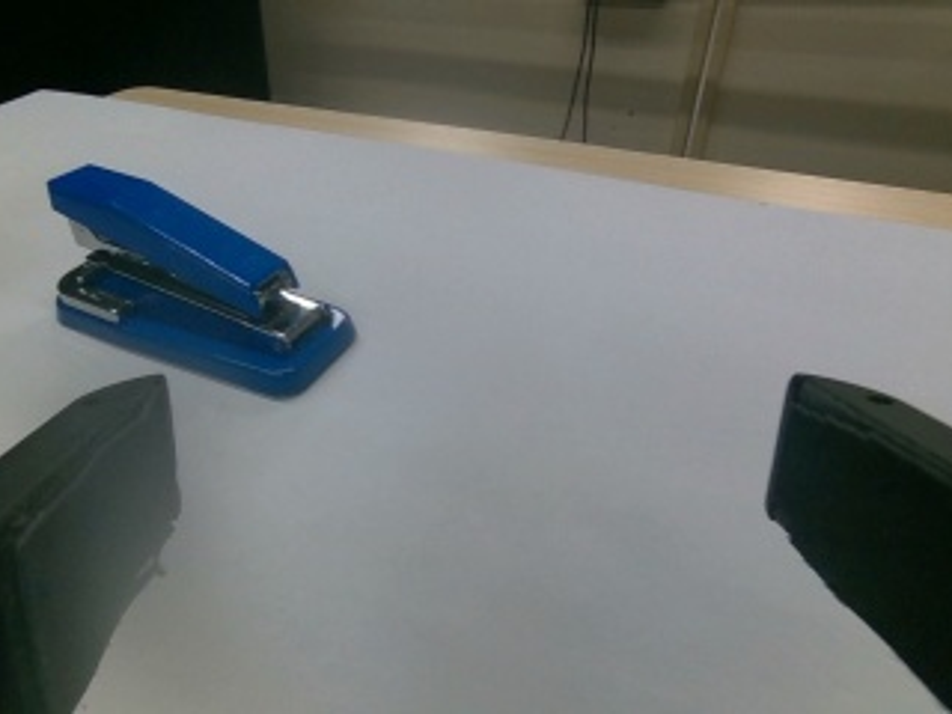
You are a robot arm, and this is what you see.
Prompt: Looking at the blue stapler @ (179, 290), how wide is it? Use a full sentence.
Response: To grasp the blue stapler @ (179, 290), the gripper must open about 0.057 meters.

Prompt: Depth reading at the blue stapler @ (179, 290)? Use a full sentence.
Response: Along the camera's viewing axis, the blue stapler @ (179, 290) is 0.256 meters out.

